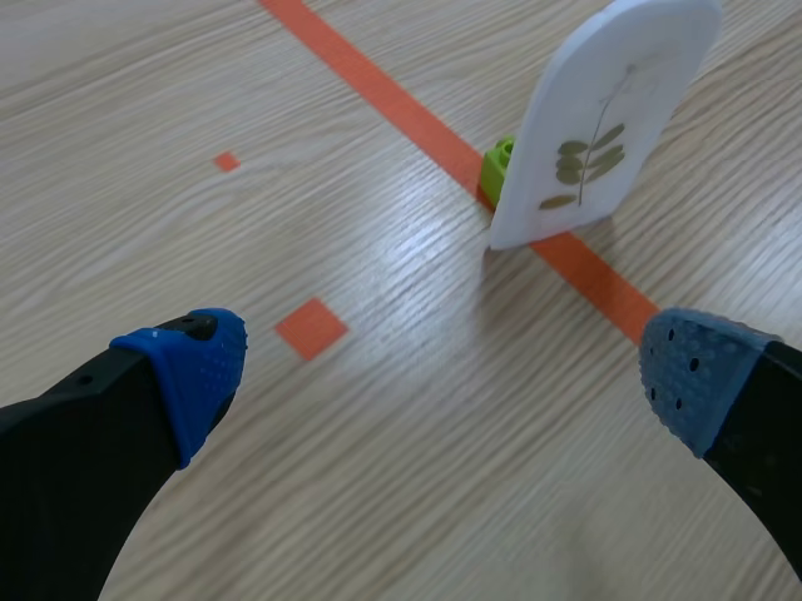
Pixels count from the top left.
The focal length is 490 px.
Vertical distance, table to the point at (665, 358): 7.4 cm
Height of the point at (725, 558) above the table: 0.0 cm
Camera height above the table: 16.5 cm
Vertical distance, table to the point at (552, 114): 6.8 cm
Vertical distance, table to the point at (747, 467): 8.2 cm
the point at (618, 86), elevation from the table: 7.2 cm
